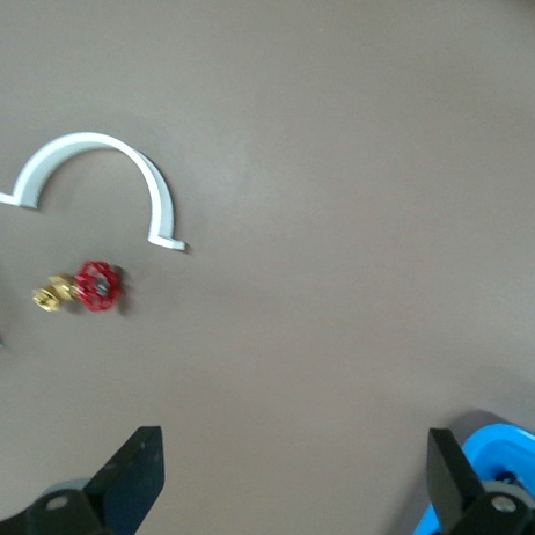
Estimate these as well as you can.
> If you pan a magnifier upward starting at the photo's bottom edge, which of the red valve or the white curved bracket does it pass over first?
The red valve
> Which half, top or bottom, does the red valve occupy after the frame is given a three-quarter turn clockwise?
Bottom
